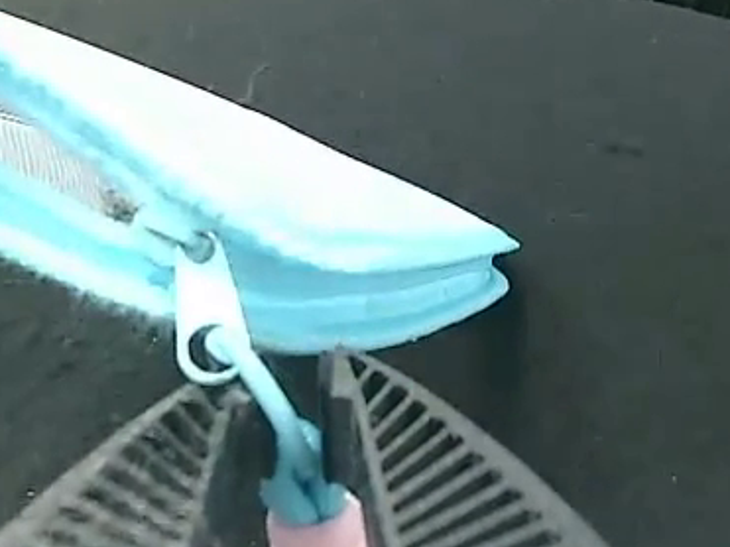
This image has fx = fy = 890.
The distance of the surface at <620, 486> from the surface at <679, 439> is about 25 mm.
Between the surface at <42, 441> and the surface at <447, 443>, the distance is 183 mm.
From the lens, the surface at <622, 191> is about 340 mm away.
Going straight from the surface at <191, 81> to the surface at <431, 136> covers 110 mm.
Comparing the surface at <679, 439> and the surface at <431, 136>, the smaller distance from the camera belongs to the surface at <679, 439>.
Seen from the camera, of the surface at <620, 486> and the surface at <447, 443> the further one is the surface at <620, 486>.
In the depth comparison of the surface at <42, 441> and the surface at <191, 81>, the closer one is the surface at <42, 441>.
